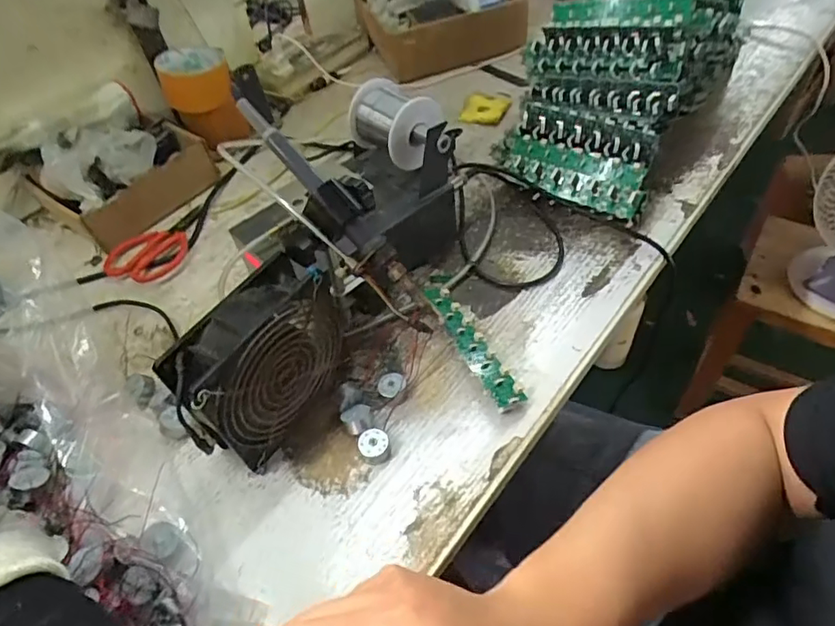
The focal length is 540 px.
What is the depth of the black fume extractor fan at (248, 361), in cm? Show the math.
Edge pixels: (184, 409), (331, 271)
True size ~ 14.9 cm
Size in the image = sqrt((331 - 184)**2 + (409 - 271)**2) = 202 px
Depth = focal length * true size / size in the image = 540 * 14.9 / 202 = 39.8 cm
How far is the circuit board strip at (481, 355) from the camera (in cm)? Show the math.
Edge pixels: (427, 283), (515, 408)
True size ~ 13.1 cm
Size in the image = sqrt((515 - 427)**2 + (408 - 283)**2) = 153 px
Depth = focal length * true size / size in the image = 540 * 13.1 / 153 = 46.2 cm
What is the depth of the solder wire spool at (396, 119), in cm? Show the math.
Edge pixels: (350, 103), (426, 140)
True size ~ 7.9 cm
Size in the image = sqrt((426 - 350)**2 + (140 - 103)**2) = 85 px
Depth = focal length * true size / size in the image = 540 * 7.9 / 85 = 50.2 cm
